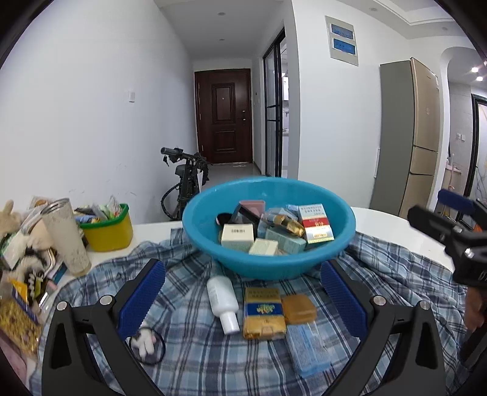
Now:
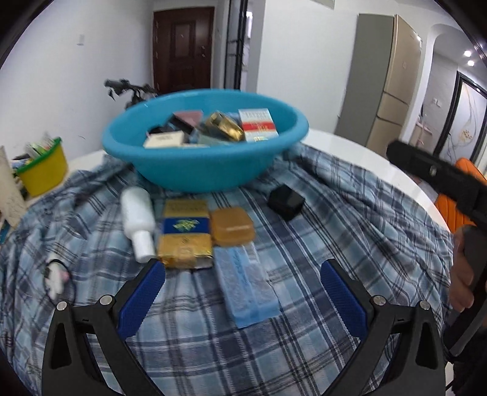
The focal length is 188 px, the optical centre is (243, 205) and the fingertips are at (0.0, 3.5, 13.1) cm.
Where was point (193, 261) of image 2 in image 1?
[272, 335]
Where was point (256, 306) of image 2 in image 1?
[316, 363]
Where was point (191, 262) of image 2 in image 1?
[270, 336]
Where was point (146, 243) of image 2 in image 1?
[233, 321]
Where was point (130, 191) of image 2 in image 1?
[216, 279]
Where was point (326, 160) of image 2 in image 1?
[368, 245]
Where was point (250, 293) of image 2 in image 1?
[313, 355]
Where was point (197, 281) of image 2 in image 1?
[272, 348]
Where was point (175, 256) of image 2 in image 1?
[260, 332]
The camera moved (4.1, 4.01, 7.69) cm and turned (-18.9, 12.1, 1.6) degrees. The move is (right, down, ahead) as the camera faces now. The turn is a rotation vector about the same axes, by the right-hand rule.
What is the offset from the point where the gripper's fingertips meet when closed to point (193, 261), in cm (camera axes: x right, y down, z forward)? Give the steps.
Same point in image 1: (272, 335)
Lens distortion: too large to triangulate
Estimated depth ≈ 16.5 cm
Right of the camera ≈ -4.6 cm
Down from the camera ≈ 5.2 cm
Offset = (right, down, depth) − fingertips = (-4.6, 5.2, 16.5) − (0.0, 3.5, 13.1) = (-4.6, 1.7, 3.4) cm
Between the fingers? no
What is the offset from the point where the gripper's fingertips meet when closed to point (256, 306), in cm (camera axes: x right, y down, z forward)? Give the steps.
Same point in image 1: (316, 363)
Lens distortion: too large to triangulate
Estimated depth ≈ 13.8 cm
Right of the camera ≈ 1.1 cm
Down from the camera ≈ 8.3 cm
Offset = (right, down, depth) − fingertips = (1.1, 8.3, 13.8) − (0.0, 3.5, 13.1) = (1.1, 4.8, 0.7) cm
Between the fingers? no
